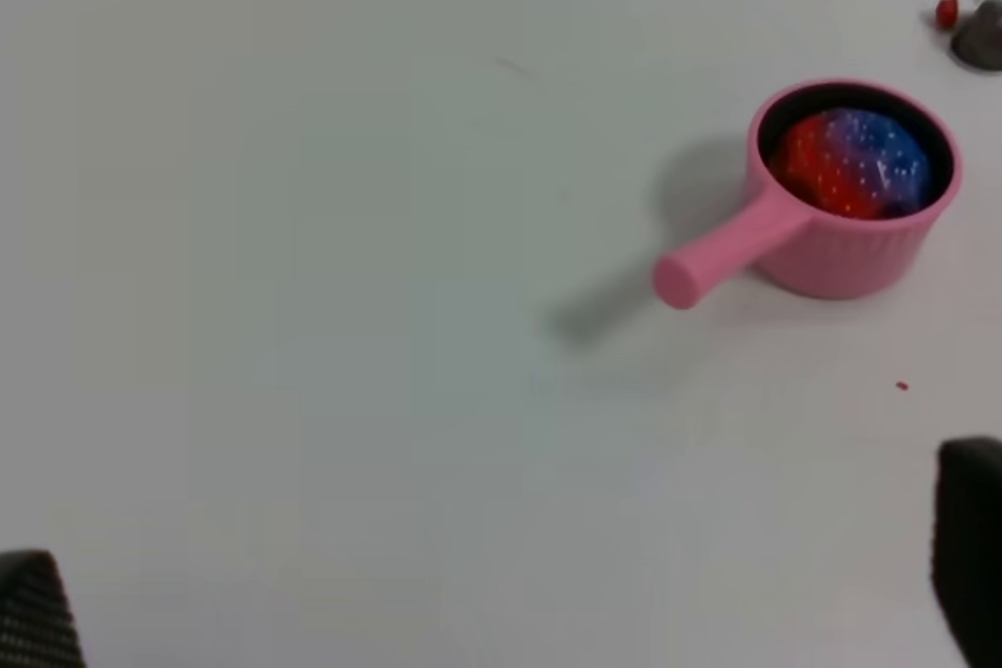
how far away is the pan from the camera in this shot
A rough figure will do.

44 centimeters.

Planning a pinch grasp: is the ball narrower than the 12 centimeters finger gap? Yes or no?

Yes.

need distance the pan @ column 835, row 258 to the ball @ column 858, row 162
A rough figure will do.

4 centimeters.

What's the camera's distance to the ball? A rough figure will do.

44 centimeters.

